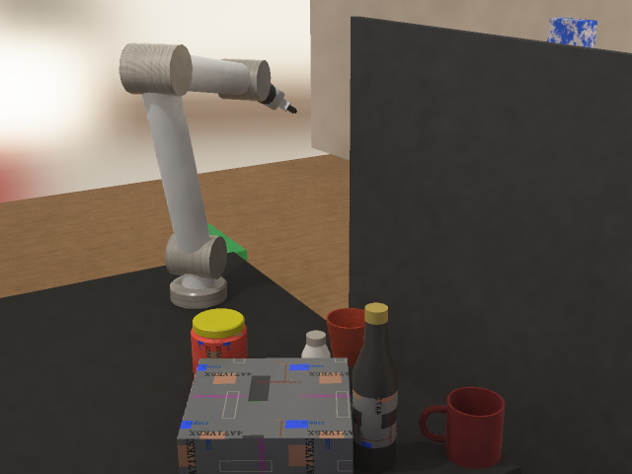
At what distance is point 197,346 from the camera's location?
1266 mm

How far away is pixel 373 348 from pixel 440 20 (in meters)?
4.43

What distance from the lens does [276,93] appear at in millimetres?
1894

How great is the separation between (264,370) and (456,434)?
28.5 centimetres

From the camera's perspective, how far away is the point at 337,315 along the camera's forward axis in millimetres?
1415

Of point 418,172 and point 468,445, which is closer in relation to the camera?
point 468,445

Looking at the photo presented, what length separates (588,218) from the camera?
53.83 inches

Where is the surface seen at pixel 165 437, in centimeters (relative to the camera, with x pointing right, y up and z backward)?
(-21.8, -29.0, -119.2)

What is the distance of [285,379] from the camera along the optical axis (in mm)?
1164

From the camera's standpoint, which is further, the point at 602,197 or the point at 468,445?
the point at 602,197

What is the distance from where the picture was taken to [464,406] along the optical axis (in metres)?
1.17

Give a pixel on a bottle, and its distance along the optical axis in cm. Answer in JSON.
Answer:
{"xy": [374, 396], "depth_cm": 106.9}

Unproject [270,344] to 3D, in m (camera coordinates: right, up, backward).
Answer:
(-0.082, -0.190, -1.466)

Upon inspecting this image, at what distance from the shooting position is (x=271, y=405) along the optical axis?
1.10m

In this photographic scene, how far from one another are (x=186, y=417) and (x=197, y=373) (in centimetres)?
11.4

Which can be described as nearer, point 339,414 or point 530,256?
point 339,414

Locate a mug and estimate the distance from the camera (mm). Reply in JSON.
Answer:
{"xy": [469, 432], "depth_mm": 1100}

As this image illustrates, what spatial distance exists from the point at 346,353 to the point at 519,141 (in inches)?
19.38

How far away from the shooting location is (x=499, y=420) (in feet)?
3.62
